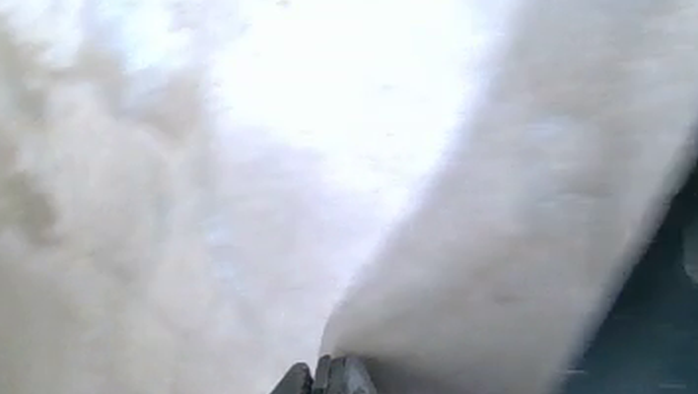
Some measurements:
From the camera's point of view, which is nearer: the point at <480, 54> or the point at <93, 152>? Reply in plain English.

Going with the point at <480, 54>.

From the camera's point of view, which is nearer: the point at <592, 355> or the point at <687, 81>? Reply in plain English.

Going with the point at <687, 81>.

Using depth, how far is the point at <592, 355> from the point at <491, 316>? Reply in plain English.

1.7 cm

